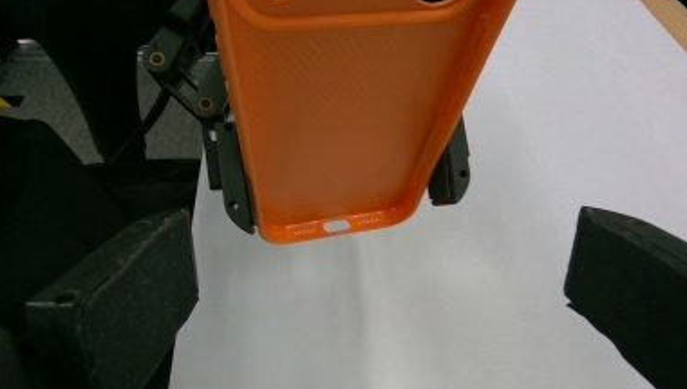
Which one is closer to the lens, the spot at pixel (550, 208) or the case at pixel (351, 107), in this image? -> the case at pixel (351, 107)
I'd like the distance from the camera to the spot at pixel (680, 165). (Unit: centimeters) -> 33.2 centimeters
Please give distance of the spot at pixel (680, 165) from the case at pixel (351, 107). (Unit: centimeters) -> 35.3 centimeters
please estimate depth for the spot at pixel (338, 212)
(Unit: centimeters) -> 17.7 centimeters
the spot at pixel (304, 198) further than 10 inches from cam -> no
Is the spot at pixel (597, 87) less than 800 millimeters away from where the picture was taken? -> yes
